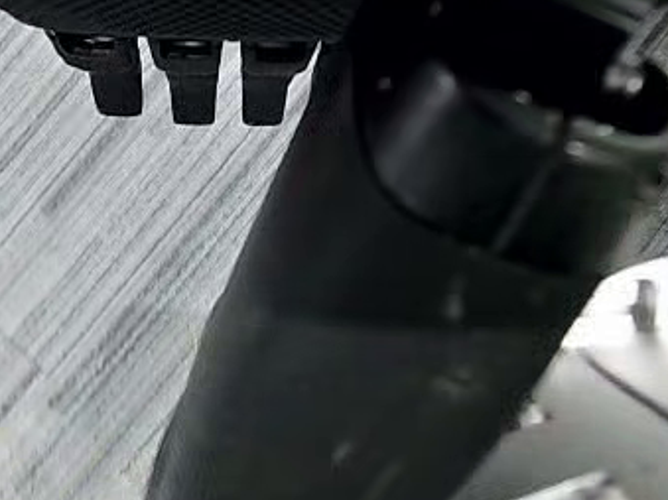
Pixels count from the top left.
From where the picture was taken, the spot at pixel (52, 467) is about 59.4 cm away.
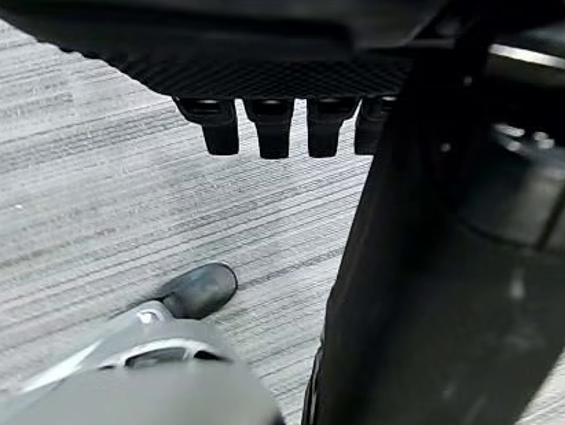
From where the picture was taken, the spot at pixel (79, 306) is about 62.1 cm away.
